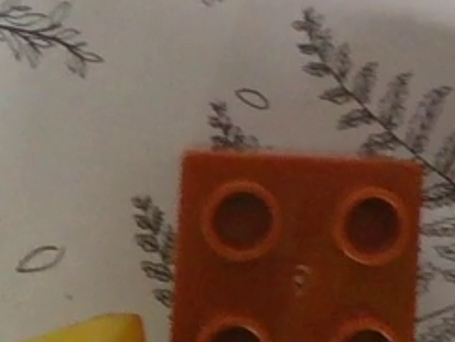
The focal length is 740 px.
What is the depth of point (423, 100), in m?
0.12
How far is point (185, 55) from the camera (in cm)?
11.1
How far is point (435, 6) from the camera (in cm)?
11.7
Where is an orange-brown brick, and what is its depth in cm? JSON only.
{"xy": [298, 245], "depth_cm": 9.0}
